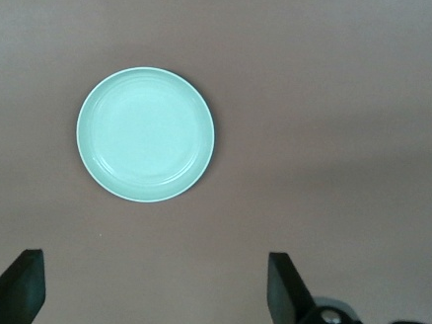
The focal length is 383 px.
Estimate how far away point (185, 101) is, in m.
0.553
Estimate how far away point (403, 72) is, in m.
0.550
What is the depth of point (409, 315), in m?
0.621
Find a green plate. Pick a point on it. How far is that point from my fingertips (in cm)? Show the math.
Where the fingertips would meet: at (160, 261), depth ≈ 16.4 cm
Green plate: at (145, 134), depth ≈ 56.9 cm
Ahead = object depth - fingertip depth = 56.9 - 16.4 = 40.5 cm
Right of the fingertips ≈ -4.8 cm
Down from the fingertips ≈ -4.1 cm
Distance = √(ahead² + right² + down²) = √(40.5² + (-4.8)² + (-4.1)²) = 41.0 cm
